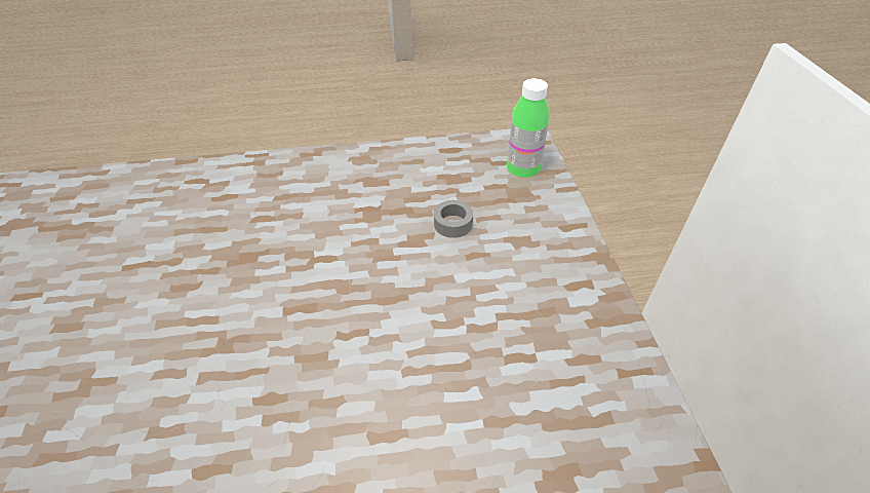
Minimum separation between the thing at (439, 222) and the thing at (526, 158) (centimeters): 10.6
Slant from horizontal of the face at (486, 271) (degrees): 0
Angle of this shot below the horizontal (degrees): 47
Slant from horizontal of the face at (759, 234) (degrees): 90
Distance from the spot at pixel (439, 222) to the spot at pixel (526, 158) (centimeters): 16.0
